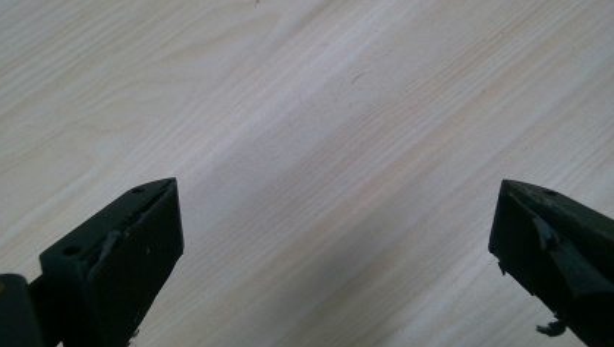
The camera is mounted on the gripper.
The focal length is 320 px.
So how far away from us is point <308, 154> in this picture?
0.159 meters

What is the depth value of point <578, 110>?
0.154 meters

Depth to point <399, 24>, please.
0.172 meters

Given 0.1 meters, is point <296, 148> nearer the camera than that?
No

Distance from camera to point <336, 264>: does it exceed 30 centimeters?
No

